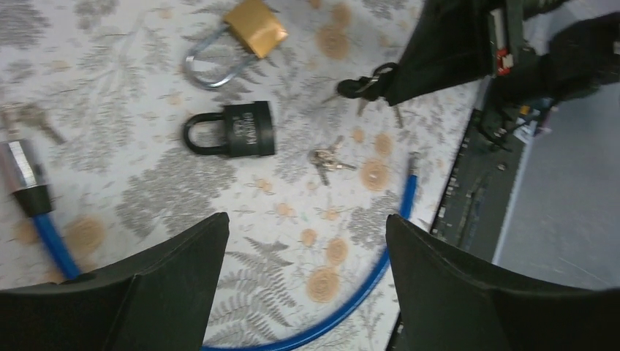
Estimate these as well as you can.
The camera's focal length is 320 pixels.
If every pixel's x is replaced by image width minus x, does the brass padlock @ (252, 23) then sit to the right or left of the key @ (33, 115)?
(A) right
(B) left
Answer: B
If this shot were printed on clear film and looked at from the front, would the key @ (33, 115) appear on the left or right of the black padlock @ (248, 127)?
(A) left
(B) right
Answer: A
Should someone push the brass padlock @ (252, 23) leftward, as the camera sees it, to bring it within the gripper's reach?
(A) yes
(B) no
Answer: B
